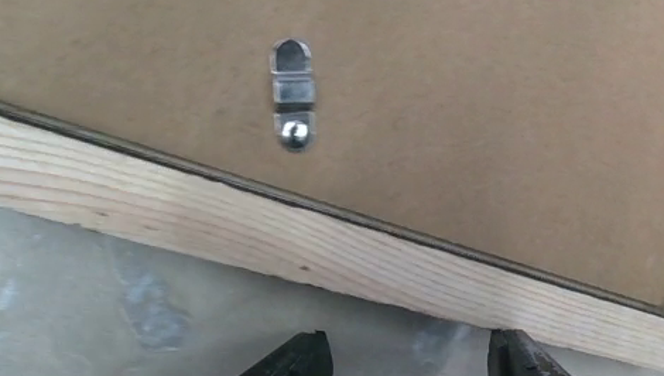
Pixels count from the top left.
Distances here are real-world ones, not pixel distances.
Euclidean the point at [601, 243]–the point at [240, 263]: 9.4 centimeters
the point at [656, 41] vs the point at [240, 263] farther: The point at [656, 41]
the point at [601, 243] z-depth: 15.3 centimeters
viewer distance to the point at [133, 347]: 14.4 centimeters
Euclidean distance the point at [505, 355] to the point at [656, 41]: 9.1 centimeters
real distance the point at [301, 325] to the point at [310, 55]: 6.4 centimeters
the point at [505, 355] depth: 12.8 centimeters
camera depth of the point at [301, 325]: 15.1 centimeters
